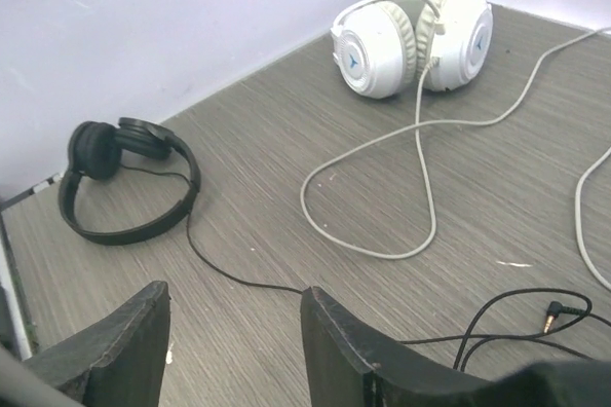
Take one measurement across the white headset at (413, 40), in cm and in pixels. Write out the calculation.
Physical size ≈ 16.6 cm
Edge pixels: (334, 50), (491, 32)
Size in pixels = √((491 − 334)² + (50 − 32)²) = 158 px
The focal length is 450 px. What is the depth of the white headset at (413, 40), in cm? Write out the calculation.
Depth = focal length × physical size ÷ size in pixels = 450 × 16.6 ÷ 158 = 47.3 cm
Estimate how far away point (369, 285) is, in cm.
37.4
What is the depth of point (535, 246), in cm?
36.1
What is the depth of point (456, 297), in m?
0.348
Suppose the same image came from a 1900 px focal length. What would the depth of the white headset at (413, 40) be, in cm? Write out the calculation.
Depth = focal length × physical size ÷ size in pixels = 1900 × 16.6 ÷ 158 = 199.6 cm
